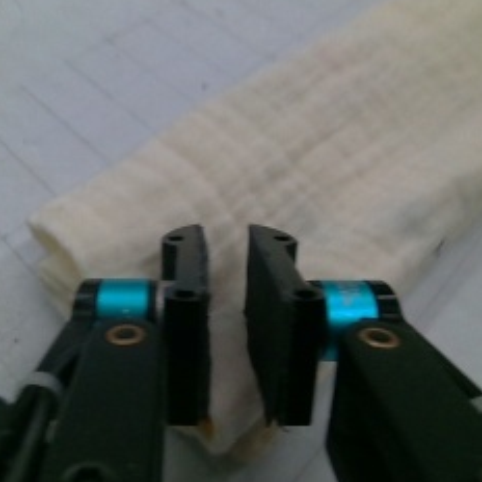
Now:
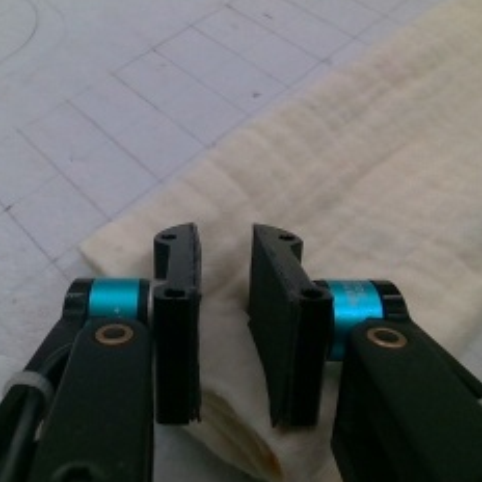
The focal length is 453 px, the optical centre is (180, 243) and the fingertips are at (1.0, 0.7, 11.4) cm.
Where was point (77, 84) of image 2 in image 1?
[33, 71]
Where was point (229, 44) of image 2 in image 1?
[182, 38]
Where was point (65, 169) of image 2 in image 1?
[18, 151]
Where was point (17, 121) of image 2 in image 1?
out of view
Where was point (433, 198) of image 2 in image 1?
[361, 183]
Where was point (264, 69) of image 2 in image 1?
[214, 62]
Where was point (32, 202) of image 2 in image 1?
out of view
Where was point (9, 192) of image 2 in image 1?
out of view
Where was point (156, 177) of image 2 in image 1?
[106, 161]
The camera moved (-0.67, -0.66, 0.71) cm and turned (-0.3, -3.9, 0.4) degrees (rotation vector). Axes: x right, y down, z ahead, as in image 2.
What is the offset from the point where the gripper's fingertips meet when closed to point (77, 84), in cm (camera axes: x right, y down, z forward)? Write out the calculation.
Same point in image 1: (33, 71)
Lens distortion: small, but the parallax is too slight for a reliable depth
Depth by eye ≈ 15.8 cm
Right of the camera = (x − centre x) × depth / focal length = (77 − 180) × 15.8 / 453 = -3.6 cm
Down from the camera = (y − centre y) × depth / focal length = (84 − 243) × 15.8 / 453 = -5.5 cm
Offset = (right, down, depth) − fingertips = (-3.6, -5.5, 15.8) − (1.0, 0.7, 11.4) = (-4.6, -6.2, 4.4) cm
Would closing now pinch that exact spot? no
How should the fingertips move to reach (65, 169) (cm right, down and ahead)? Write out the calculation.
Same point in image 1: (18, 151)
Lens distortion: small
With the camera's turn undone = (18, 151) rotated by (0.3, 3.9, -0.4) degrees = (51, 152)
Shift in y = 152 − 169 = -17 px
Pixels from centre = 152 − 243 = -91 px
Depth = (focal length × move down − pixels from centre × move ahead) / shift = (453 × (-0.66) − (-91) × 0.71) / (-17) = (-298.98 − (-64.61)) / (-17) = -234.37 / (-17) = 13.8 cm
Right of the camera = (x − centre x) × depth / focal length = (65 − 180) × 13.8 / 453 = -3.5 cm
Down from the camera = (y − centre y) × depth / focal length = (169 − 243) × 13.8 / 453 = -2.3 cm
Offset = (right, down, depth) − fingertips = (-3.5, -2.3, 13.8) − (1.0, 0.7, 11.4) = (-4.5, -3.0, 2.4) cm
Would closing now pinch that exact spot? no
